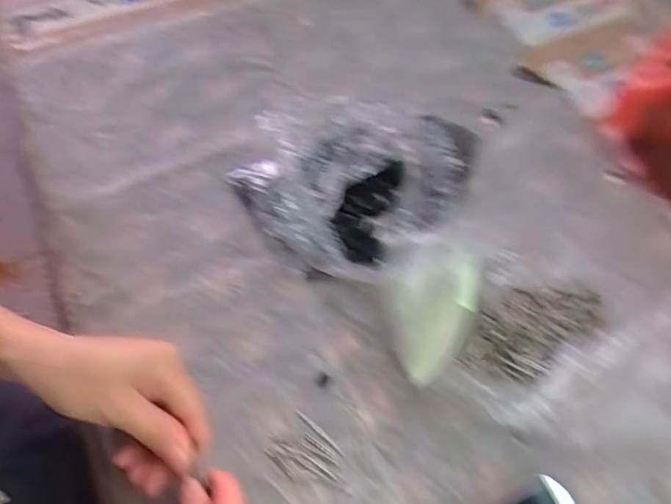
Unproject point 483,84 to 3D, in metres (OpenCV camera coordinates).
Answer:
(0.139, -0.157, 0.474)

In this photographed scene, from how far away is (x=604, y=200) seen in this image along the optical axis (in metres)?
0.403

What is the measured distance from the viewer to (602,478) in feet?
1.033

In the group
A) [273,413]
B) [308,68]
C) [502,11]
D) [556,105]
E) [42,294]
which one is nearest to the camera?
[273,413]

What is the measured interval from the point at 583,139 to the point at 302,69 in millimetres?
304

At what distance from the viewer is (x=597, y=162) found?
42.7 centimetres

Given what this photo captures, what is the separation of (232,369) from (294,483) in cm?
8.5

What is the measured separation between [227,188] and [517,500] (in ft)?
1.002

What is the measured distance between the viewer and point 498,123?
445 mm

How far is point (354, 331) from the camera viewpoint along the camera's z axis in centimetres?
36.5

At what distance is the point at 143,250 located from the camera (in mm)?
385

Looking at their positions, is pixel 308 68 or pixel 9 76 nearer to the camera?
pixel 9 76

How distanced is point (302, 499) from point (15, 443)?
21.0 centimetres

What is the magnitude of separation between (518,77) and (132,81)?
0.366 metres

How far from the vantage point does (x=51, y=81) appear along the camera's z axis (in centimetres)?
48.1

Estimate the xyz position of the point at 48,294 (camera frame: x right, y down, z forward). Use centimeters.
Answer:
(-21.6, 3.2, 38.0)

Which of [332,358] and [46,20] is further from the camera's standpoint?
[46,20]

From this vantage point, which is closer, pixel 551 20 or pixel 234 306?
pixel 234 306

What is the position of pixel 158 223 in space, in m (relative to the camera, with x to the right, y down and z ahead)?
(-0.140, -0.022, 0.400)

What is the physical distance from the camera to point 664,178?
396 mm

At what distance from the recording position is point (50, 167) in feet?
1.393

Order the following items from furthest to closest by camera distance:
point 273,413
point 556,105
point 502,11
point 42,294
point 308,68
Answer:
1. point 308,68
2. point 502,11
3. point 556,105
4. point 42,294
5. point 273,413
